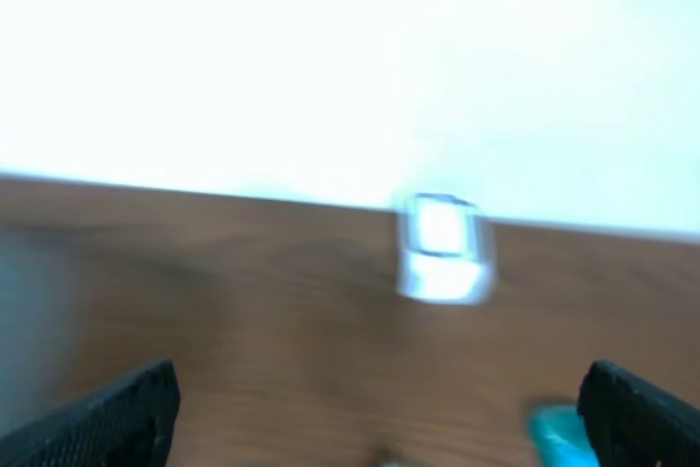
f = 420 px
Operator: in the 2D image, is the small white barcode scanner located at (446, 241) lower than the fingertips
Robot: no
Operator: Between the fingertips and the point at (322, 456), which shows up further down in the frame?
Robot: the point at (322, 456)
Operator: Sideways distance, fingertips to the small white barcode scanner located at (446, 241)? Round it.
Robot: 9 cm to the right
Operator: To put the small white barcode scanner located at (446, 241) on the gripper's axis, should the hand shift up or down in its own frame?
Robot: down
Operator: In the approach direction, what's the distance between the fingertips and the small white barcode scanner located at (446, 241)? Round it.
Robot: 39 cm
